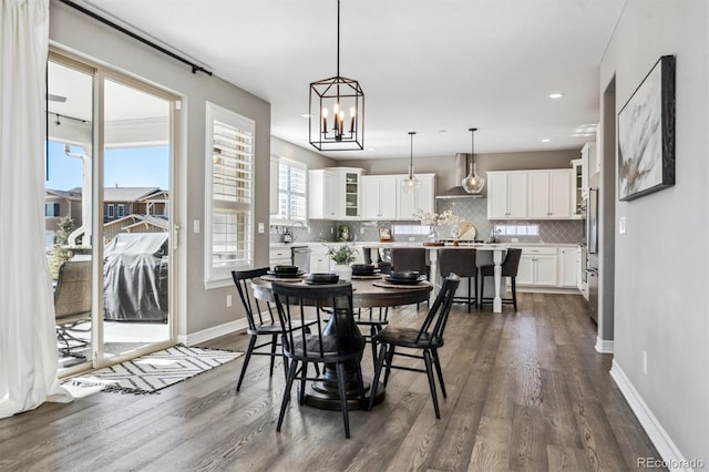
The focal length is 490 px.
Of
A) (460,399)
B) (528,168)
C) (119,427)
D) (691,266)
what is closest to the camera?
(691,266)

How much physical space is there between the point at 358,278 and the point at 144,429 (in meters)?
1.59

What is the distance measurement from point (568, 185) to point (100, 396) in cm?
815

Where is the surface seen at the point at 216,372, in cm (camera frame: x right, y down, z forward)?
(-106, 105, 378)

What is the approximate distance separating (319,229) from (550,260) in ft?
14.2

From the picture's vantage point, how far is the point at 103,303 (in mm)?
3912

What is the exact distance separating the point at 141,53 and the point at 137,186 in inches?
44.4

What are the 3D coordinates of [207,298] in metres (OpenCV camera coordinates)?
(-1.47, 0.63, 4.96)

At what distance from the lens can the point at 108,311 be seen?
432 cm

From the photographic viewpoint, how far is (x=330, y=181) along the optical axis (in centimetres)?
966

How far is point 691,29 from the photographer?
2.07m

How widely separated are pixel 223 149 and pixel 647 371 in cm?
416

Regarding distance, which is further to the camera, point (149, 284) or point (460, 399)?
point (149, 284)

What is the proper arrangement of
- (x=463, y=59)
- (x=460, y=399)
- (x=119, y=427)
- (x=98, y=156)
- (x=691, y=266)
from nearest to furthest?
1. (x=691, y=266)
2. (x=119, y=427)
3. (x=460, y=399)
4. (x=98, y=156)
5. (x=463, y=59)

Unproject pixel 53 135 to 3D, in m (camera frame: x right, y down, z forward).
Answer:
(-2.15, -0.72, 3.53)

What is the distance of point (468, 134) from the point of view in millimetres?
7918

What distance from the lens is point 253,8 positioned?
11.6 ft

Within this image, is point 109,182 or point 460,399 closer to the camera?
point 460,399

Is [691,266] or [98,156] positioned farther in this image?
[98,156]

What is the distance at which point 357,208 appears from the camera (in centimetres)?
1018

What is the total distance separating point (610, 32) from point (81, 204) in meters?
4.32

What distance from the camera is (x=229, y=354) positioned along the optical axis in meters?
4.35

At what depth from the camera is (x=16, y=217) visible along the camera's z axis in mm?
2961
